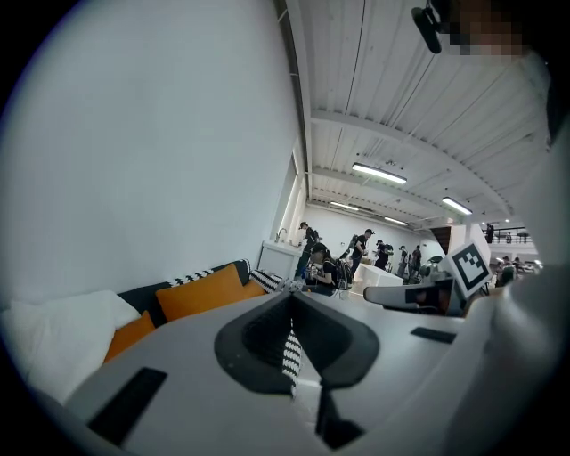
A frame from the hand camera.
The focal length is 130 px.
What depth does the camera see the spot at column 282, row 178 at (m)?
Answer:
1.86
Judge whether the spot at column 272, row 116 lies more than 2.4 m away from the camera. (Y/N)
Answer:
N
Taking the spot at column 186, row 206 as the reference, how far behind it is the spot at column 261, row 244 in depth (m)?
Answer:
1.12
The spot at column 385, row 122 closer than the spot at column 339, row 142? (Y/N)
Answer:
Y
